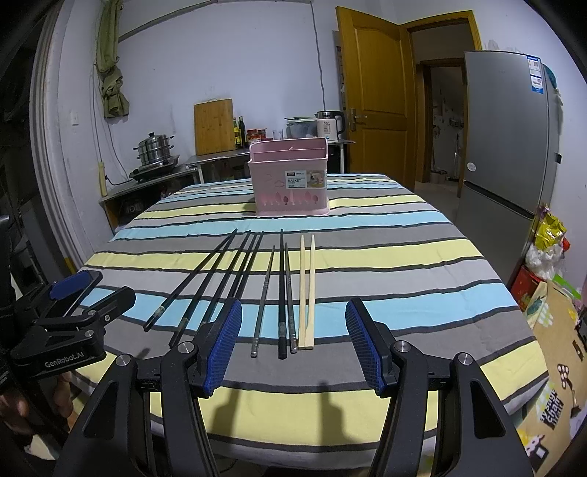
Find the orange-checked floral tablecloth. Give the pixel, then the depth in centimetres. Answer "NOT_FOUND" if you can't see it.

NOT_FOUND

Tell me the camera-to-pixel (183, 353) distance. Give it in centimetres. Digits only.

7.0

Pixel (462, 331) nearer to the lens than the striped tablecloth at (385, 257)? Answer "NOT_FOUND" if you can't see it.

Yes.

